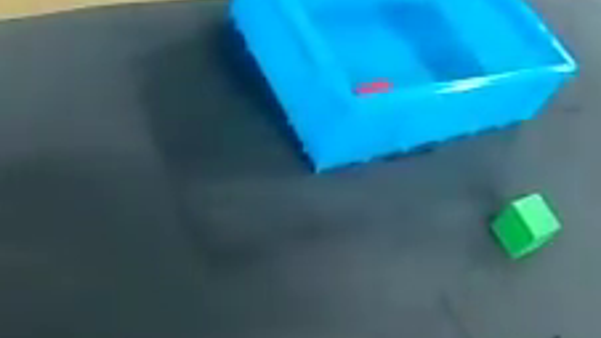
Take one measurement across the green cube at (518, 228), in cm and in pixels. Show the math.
Actual span ~ 4.4 cm
Opposite edges: (495, 241), (551, 210)
Span in pixels = sqrt((551 - 495)**2 + (241 - 210)**2) = 64 px
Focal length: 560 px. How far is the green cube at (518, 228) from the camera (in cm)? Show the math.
Depth = focal length * actual span / span in pixels = 560 * 4.4 / 64 = 38.5 cm
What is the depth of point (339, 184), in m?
0.355
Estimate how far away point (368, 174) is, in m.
0.370
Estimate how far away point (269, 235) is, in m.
0.317
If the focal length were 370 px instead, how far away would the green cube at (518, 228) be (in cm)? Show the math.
Depth = focal length * actual span / span in pixels = 370 * 4.4 / 64 = 25.4 cm
